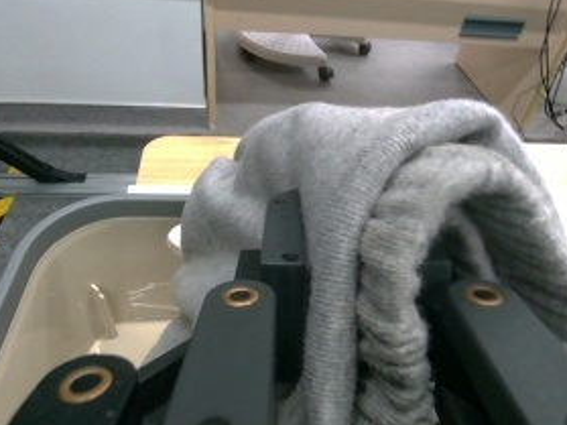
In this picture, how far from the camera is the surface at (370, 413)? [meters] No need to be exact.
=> Approx. 0.07 m.
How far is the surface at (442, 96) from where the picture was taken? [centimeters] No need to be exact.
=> Approx. 181 cm.
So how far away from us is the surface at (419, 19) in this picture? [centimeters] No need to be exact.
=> Approx. 133 cm.
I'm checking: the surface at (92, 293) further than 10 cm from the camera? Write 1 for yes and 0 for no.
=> 1
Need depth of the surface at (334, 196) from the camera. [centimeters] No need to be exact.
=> Approx. 8 cm.
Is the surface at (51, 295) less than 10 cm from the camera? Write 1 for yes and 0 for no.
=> 0
